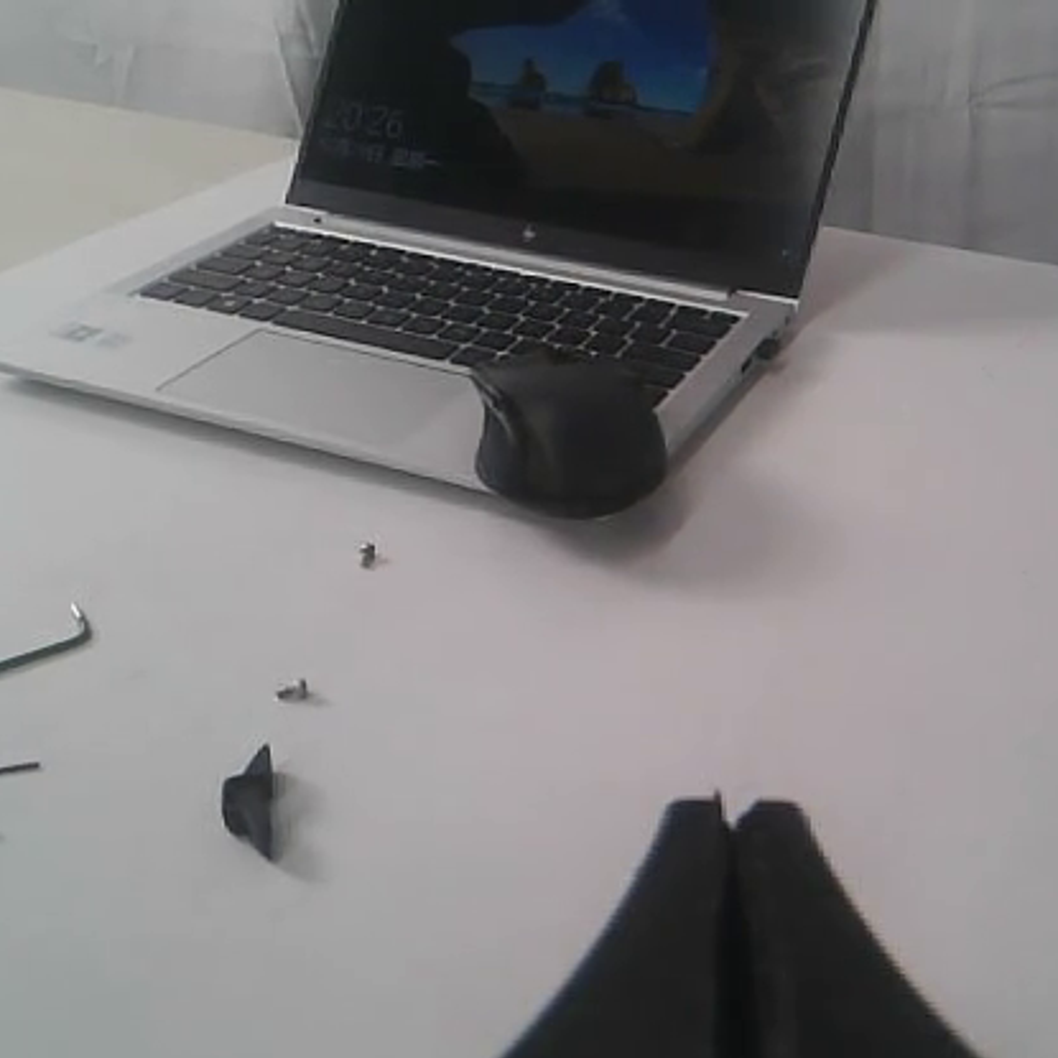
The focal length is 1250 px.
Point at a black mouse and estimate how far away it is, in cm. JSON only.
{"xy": [572, 447], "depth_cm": 43.8}
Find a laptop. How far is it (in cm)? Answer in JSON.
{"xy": [564, 177], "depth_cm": 63.7}
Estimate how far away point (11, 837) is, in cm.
33.1
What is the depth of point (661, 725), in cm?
37.4
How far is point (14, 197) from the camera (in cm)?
73.2
